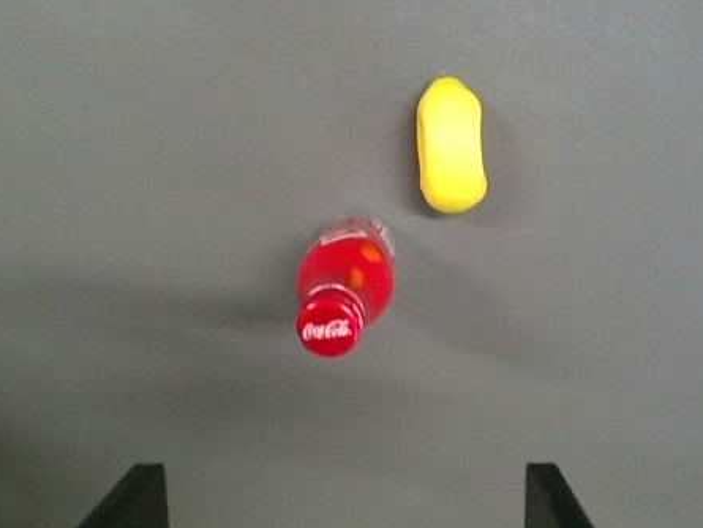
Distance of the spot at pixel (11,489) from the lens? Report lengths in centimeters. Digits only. 49.0
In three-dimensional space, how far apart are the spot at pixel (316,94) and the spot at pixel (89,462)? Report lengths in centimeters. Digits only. 33.2
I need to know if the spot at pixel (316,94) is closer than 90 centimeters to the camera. yes
